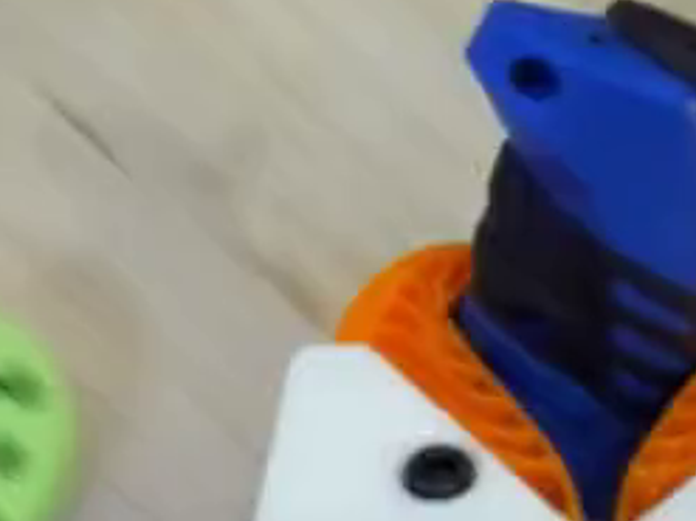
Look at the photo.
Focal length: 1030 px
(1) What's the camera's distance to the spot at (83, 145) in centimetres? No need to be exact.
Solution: around 36 centimeters
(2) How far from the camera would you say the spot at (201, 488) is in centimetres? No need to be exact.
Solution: around 33 centimeters
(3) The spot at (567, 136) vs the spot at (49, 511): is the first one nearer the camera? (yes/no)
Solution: yes
